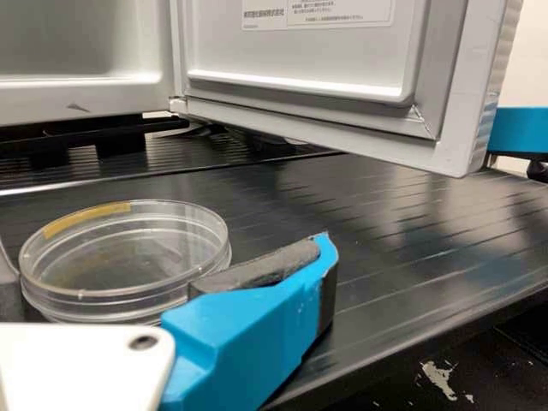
- Locate the dish and estimate the distance from the camera (cm).
= x=124, y=258, 20 cm
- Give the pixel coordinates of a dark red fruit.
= not found
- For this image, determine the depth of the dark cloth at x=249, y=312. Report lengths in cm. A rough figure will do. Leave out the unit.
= no dark cloth in view
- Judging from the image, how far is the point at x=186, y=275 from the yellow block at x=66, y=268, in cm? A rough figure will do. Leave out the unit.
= yellow block not visible
